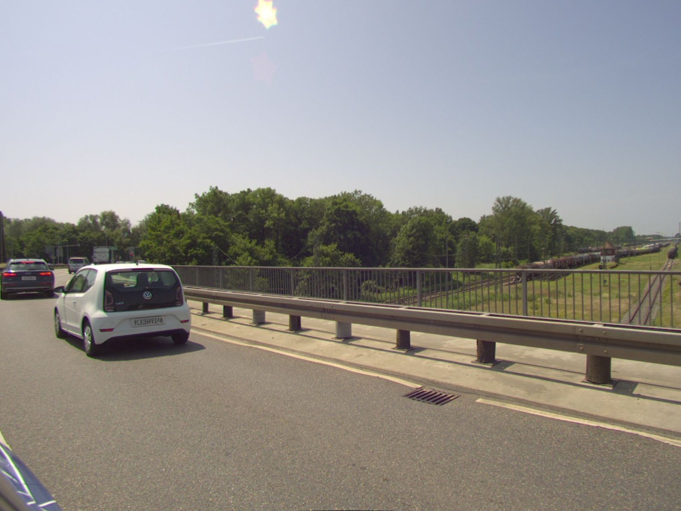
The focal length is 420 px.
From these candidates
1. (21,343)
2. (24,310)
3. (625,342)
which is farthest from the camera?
(625,342)

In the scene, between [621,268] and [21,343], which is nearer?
[621,268]

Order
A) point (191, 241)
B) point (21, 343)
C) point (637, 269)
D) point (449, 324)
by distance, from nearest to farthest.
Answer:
point (637, 269), point (21, 343), point (449, 324), point (191, 241)

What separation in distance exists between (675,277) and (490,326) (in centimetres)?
4728

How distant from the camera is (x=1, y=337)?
905cm

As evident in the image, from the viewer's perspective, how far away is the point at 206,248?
237 ft

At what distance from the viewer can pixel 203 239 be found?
74.2m

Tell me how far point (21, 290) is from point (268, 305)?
544 inches

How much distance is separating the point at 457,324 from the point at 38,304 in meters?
45.6

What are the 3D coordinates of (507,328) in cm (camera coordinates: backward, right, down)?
(-4874, 1935, 822)

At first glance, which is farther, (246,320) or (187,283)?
(246,320)

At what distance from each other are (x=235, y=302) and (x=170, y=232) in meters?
72.8

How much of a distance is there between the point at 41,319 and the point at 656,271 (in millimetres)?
14091

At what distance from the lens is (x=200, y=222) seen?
3107 inches

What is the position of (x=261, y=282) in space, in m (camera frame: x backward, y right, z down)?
(-13.99, -2.61, 0.84)

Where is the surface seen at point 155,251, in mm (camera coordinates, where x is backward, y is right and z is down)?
(-68658, -29550, -587)

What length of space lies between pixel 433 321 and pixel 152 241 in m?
48.9

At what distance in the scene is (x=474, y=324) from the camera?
2073 inches

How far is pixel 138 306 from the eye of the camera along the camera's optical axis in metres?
6.06

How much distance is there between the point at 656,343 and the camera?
40163mm

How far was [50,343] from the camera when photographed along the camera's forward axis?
8.09m

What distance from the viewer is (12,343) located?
822 centimetres

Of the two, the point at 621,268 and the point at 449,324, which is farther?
the point at 449,324
